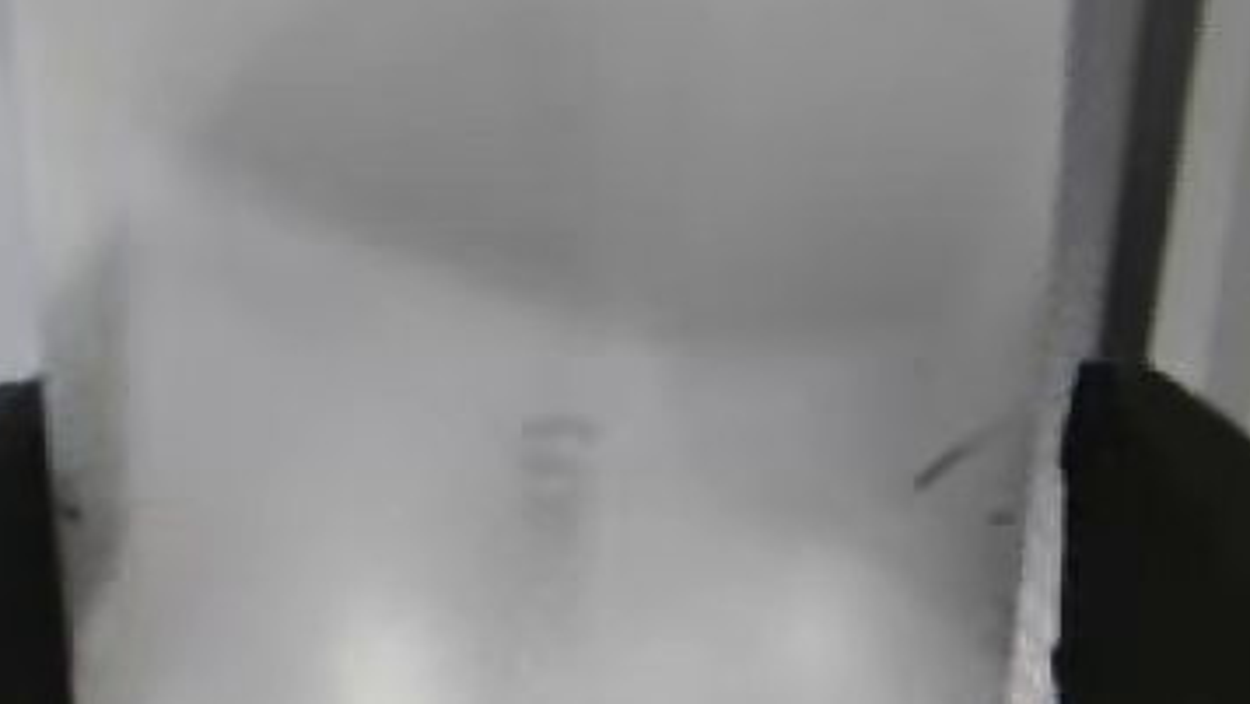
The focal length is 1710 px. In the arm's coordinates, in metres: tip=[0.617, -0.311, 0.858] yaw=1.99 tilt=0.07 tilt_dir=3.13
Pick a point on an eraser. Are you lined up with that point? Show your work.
Eraser: pixel (547, 124)
Where the gripper would land: (569, 485)
Offset right in the image ≈ -0.001 m
Offset up in the image ≈ 0.031 m
Image right, in the arm's axes = (cos(yaw), sin(yaw)) = (cos(1.99), sin(1.99)) = (-0.407, 0.913)
Image up, in the arm's axes = (-sin(yaw), cos(yaw)) = (-0.913, -0.407)
Move = offset right × image right + offset up × image up = -0.001 × (-0.407, 0.913) + 0.031 × (-0.913, -0.407) = (-0.028, -0.014) m
Goal = tip + move = (0.617, -0.311) + (-0.028, -0.014) = (0.589, -0.325) m
Length of the move = √((-0.028)² + (-0.014)²) = 0.031 m
Lined up (within 0.02 m)? 0.031 ≥ 0.02, so no
